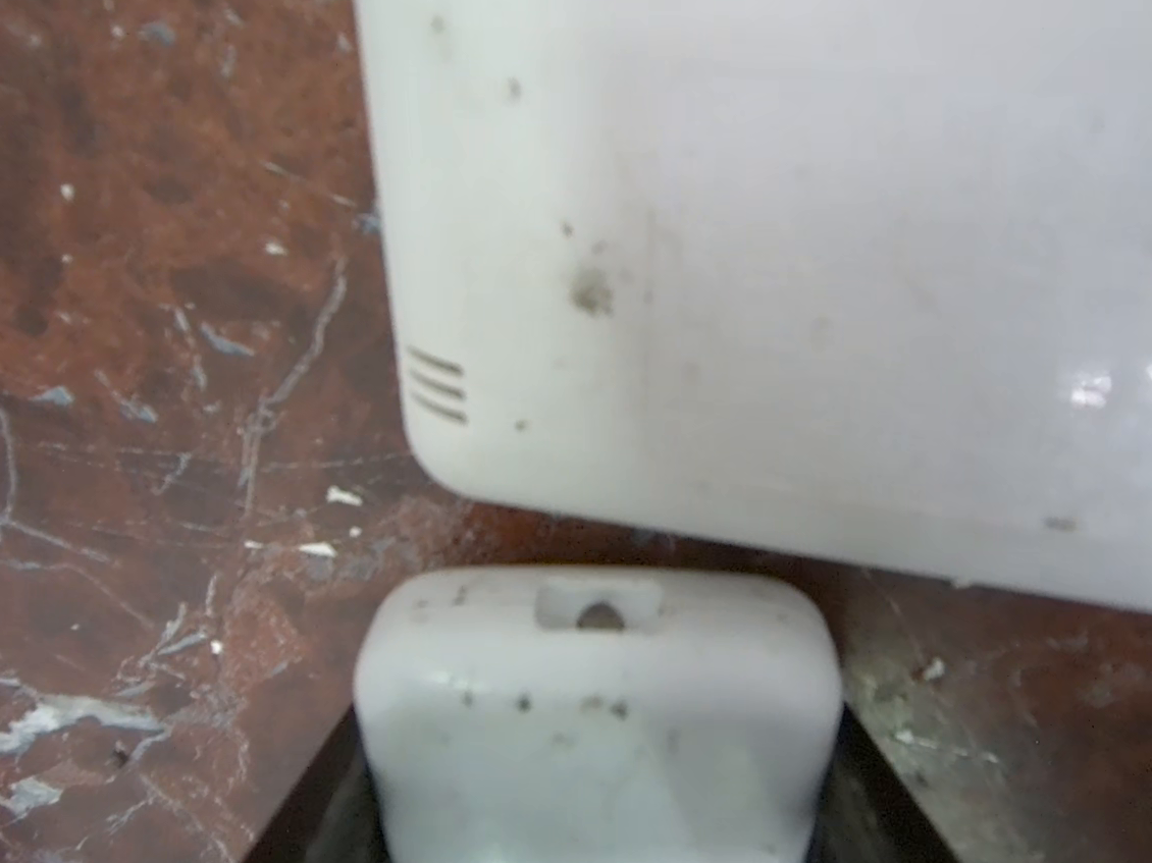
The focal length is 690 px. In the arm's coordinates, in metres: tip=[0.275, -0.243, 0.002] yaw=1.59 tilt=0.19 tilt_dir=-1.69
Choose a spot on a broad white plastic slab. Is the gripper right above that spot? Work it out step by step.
Broad white plastic slab: pixel (598, 771)
Where the gripper would land: (608, 740)
Error right in the picture ≈ 0.001 m
Error up in the picture ≈ 0.014 m (measured parallel to the ground, though from here the point appears below the landing spot)
Picture right, in the arm's axes = (cos(yaw), sin(yaw)) = (cos(1.59), sin(1.59)) = (-0.019, 1.000)
Picture up, in the arm's axes = (-sin(yaw), cos(yaw)) = (-1.000, -0.019)
Move = error right × picture right + error up × picture up = 0.001 × (-0.019, 1.000) + 0.014 × (-1.000, -0.019) = (-0.014, 0.001) m
Goal = tip + move = (0.275, -0.243) + (-0.014, 0.001) = (0.261, -0.242) m
Length of the move = √((-0.014)² + 0.001²) = 0.014 m
Lined up (within 0.02 m)? 0.014 < 0.02, so yes
